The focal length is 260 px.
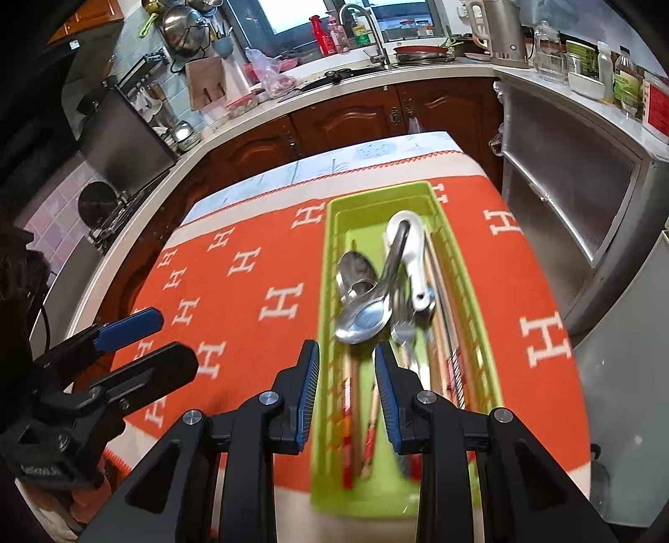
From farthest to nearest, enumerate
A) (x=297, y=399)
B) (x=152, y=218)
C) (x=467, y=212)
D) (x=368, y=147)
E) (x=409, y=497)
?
1. (x=152, y=218)
2. (x=368, y=147)
3. (x=467, y=212)
4. (x=409, y=497)
5. (x=297, y=399)

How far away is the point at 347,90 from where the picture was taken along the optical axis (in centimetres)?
63.7

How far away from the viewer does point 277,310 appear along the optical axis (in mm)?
274

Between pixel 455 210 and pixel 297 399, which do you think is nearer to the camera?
pixel 297 399

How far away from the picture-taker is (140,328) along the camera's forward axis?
0.464ft

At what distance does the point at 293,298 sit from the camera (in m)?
0.278

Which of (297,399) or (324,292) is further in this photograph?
(324,292)

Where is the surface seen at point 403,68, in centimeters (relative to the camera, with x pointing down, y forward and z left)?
(-74.1, 62.5, -19.8)

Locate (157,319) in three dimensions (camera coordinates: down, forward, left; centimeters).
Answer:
(2.4, 15.2, 13.9)

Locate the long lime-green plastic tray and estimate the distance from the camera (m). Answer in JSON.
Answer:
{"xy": [330, 259], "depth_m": 0.241}

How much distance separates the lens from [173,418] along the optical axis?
224mm

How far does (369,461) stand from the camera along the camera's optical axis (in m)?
0.155

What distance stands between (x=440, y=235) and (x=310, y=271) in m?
0.148

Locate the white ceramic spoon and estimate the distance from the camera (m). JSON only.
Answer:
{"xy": [412, 246], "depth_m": 0.238}

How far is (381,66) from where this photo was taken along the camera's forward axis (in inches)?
32.64

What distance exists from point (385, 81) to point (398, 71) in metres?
0.070

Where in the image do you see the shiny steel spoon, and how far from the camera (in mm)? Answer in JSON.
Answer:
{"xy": [368, 309], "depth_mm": 212}

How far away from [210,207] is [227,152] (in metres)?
0.419

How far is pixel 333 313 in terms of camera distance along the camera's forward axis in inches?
8.41

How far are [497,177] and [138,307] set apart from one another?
1219 mm
